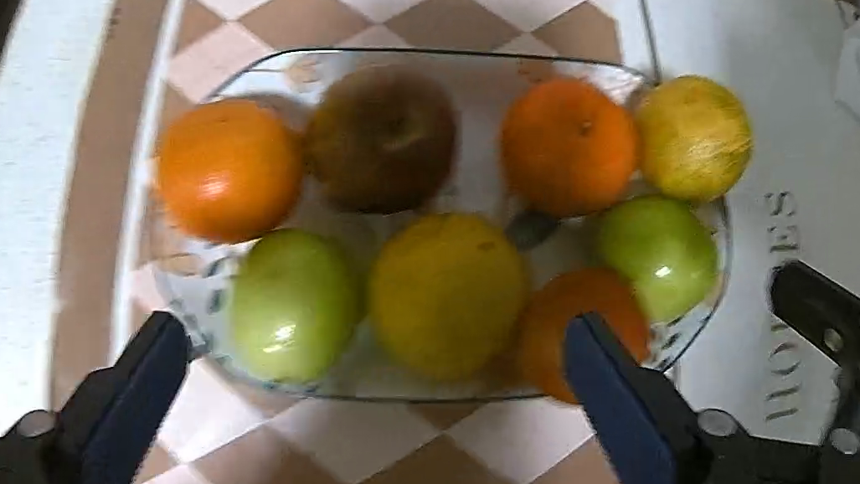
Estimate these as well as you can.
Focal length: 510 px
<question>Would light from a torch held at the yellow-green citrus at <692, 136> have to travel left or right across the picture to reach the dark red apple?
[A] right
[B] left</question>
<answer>[B]</answer>
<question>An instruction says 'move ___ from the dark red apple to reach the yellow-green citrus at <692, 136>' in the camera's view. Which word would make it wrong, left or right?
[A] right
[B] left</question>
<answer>[B]</answer>
